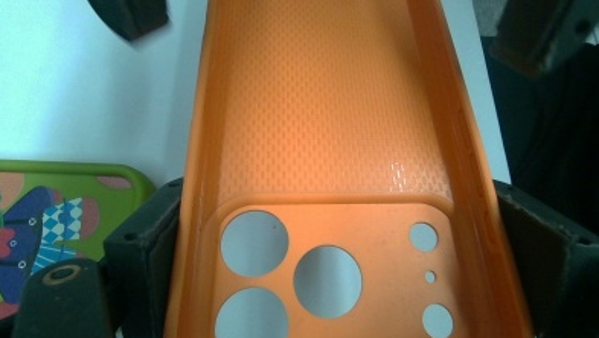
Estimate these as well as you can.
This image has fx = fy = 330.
camera depth of point (381, 296): 7.7 centimeters.
measured distance point (209, 309) to point (2, 49): 20.1 centimeters.
point (282, 160) z distance from camera: 9.4 centimeters.
range to point (2, 49): 18.2 centimeters.
distant one of point (567, 165), point (398, 293): Point (567, 165).
point (51, 210) camera depth: 15.0 centimeters.
